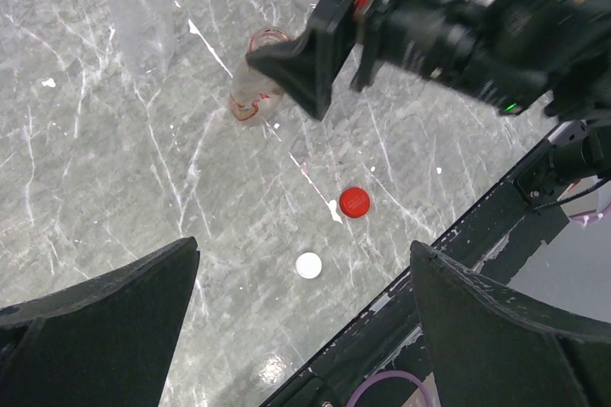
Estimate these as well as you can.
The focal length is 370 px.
What is the depth value of the bottle at (141, 15)?
45.3 cm

Estimate the distance from the camera to the red cap at (354, 203).
48.1 cm

Estimate the red cap at (354, 203)'s real width, not how big it looks in the image.
4.1 cm

